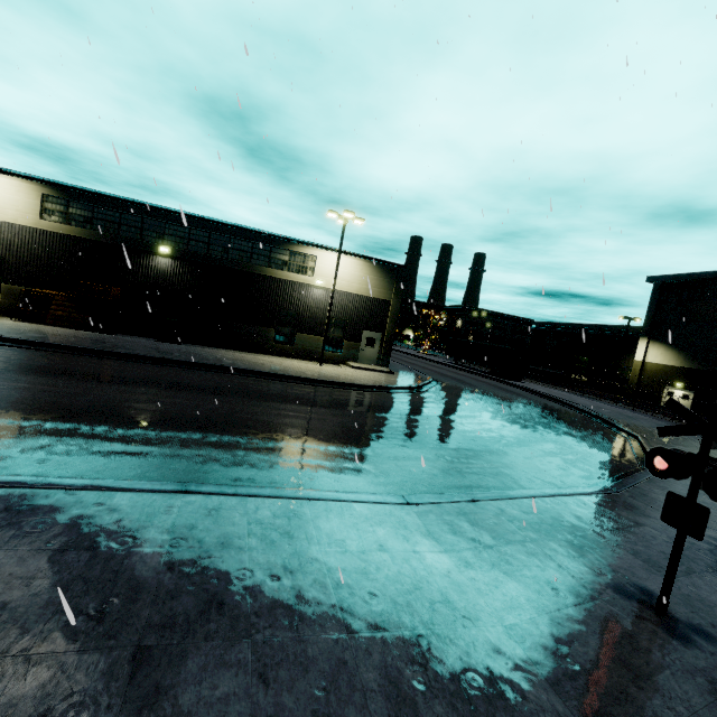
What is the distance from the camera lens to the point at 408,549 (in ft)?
16.4

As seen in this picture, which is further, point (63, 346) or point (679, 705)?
point (63, 346)

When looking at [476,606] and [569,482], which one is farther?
[569,482]

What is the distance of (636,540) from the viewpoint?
6.60 m

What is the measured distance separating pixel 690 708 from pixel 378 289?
24.6 m

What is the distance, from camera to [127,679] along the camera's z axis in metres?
2.67

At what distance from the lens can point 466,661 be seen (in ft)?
11.1

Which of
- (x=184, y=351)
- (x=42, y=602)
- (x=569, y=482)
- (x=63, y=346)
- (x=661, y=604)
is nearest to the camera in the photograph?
(x=42, y=602)

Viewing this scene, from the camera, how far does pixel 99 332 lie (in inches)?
848

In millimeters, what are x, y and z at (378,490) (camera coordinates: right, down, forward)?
(398, 2672, 7277)

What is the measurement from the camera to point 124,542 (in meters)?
4.07

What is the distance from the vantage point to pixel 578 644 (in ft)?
12.6

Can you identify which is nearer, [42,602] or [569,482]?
[42,602]

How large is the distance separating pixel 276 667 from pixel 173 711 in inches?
30.5

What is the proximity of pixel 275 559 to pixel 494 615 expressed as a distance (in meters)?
2.59

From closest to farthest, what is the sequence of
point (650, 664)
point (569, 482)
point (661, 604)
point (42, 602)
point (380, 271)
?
point (42, 602)
point (650, 664)
point (661, 604)
point (569, 482)
point (380, 271)

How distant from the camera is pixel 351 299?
2597 cm

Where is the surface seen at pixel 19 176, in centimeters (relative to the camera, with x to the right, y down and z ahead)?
(-1897, -1019, 2006)

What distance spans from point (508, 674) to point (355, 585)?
5.42ft

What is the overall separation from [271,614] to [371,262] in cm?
2446

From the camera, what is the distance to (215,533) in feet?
14.8

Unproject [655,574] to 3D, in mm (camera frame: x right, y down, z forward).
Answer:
(4615, 3346, 5562)

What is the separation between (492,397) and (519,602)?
72.0ft
